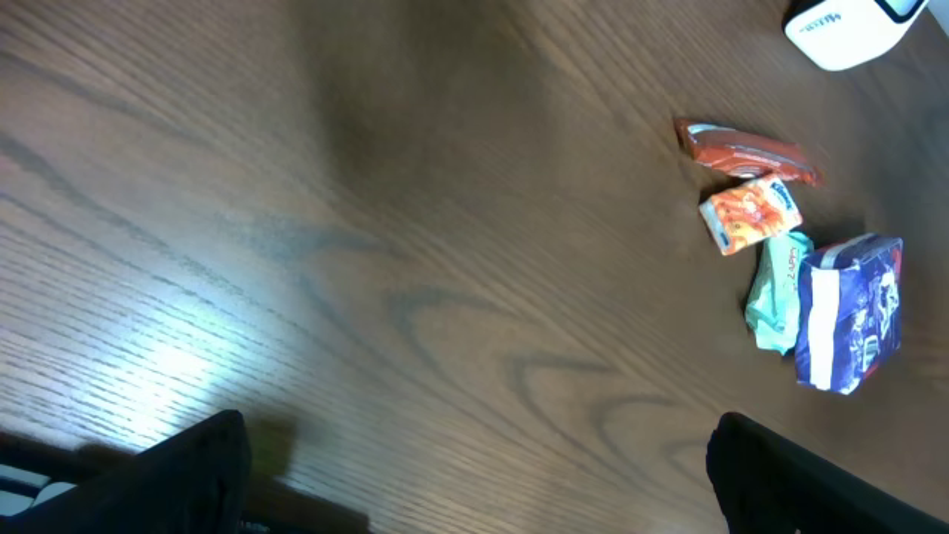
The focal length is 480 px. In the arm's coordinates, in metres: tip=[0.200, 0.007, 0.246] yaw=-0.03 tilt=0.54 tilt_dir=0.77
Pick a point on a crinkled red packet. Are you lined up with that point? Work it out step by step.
Crinkled red packet: pixel (749, 156)
Where the gripper would land: (331, 288)
Error right in the picture ≈ 0.348 m
Error up in the picture ≈ 0.107 m
Picture right, in the arm's axes = (cos(yaw), sin(yaw)) = (cos(-0.03), sin(-0.03)) = (1.000, -0.030)
Picture up, in the arm's axes = (-sin(yaw), cos(yaw)) = (0.030, 1.000)
Move = error right * picture right + error up * picture up = 0.348 * (1.000, -0.030) + 0.107 * (0.030, 1.000) = (0.351, 0.097) m
New position = tip + move = (0.200, 0.007) + (0.351, 0.097) = (0.551, 0.104) m
Distance to move = sqrt(0.351^2 + 0.097^2) = 0.364 m
Lined up (within 0.02 m)? 0.364 >= 0.02, so no
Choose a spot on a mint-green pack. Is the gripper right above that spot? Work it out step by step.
Mint-green pack: pixel (773, 312)
Where the gripper would land: (331, 288)
Error right in the picture ≈ 0.391 m
Error up in the picture ≈ -0.033 m
Picture right, in the arm's axes = (cos(yaw), sin(yaw)) = (cos(-0.03), sin(-0.03)) = (1.000, -0.030)
Picture up, in the arm's axes = (-sin(yaw), cos(yaw)) = (0.030, 1.000)
Move = error right * picture right + error up * picture up = 0.391 * (1.000, -0.030) + (-0.033) * (0.030, 1.000) = (0.390, -0.045) m
New position = tip + move = (0.200, 0.007) + (0.390, -0.045) = (0.590, -0.038) m
Distance to move = sqrt(0.390^2 + (-0.045)^2) = 0.393 m
Lined up (within 0.02 m)? 0.393 >= 0.02, so no
